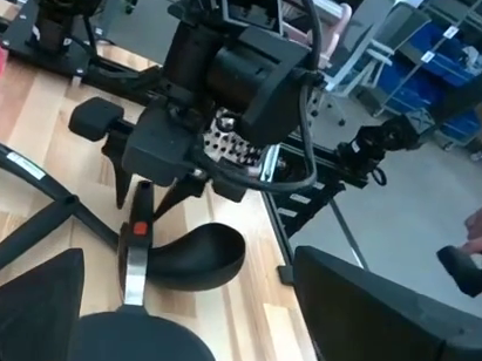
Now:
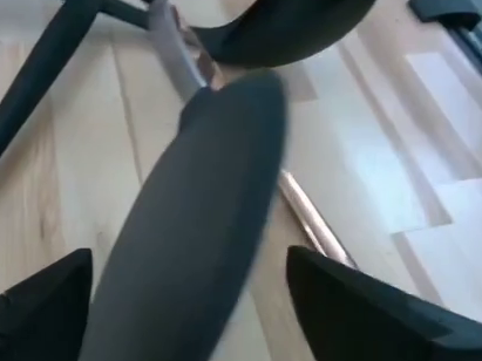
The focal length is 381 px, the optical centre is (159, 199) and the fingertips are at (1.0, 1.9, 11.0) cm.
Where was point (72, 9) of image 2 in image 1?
[53, 210]
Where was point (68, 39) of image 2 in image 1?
[43, 230]
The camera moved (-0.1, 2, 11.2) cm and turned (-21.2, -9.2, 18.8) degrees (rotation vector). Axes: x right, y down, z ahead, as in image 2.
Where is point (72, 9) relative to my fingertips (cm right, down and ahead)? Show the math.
Match in image 1: (53, 210)
Lens distortion: small
With the camera's turn undone = (53, 210) rotated by (21.2, 9.2, -18.8) degrees = (99, 93)
Disparity in y = 93 - 9 = 84 px
Pixels from centre = 93 - 199 = -106 px
Depth = (focal length * move down - pixels from centre * move ahead) / disparity = (381 * 2 - (-106) * 11.2) / 84 = (762 - (-1187.2)) / 84 = 1949.2 / 84 = 23.2 cm
Right of the camera = (x - centre x) * depth / focal length = (72 - 159) * 23.2 / 381 = -5.3 cm
Down from the camera = (y - centre y) * depth / focal length = (9 - 199) * 23.2 / 381 = -11.6 cm
Offset = (right, down, depth) - fingertips = (-5.3, -11.6, 23.2) - (1.0, 1.9, 11.0) = (-6.3, -13.5, 12.2) cm
Would the fingertips close on that exact spot? no
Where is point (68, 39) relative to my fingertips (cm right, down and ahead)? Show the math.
Match in image 1: (43, 230)
Lens distortion: small
With the camera's turn undone = (43, 230) rotated by (21.2, 9.2, -18.8) degrees = (98, 116)
Disparity in y = 116 - 39 = 77 px
Pixels from centre = 116 - 199 = -83 px
Depth = (focal length * move down - pixels from centre * move ahead) / disparity = (381 * 2 - (-83) * 11.2) / 77 = (762 - (-929.6)) / 77 = 1691.6 / 77 = 22.0 cm
Right of the camera = (x - centre x) * depth / focal length = (68 - 159) * 22.0 / 381 = -5.3 cm
Down from the camera = (y - centre y) * depth / focal length = (39 - 199) * 22.0 / 381 = -9.2 cm
Offset = (right, down, depth) - fingertips = (-5.3, -9.2, 22.0) - (1.0, 1.9, 11.0) = (-6.3, -11.1, 11.0) cm
Would the fingertips close on that exact spot? no
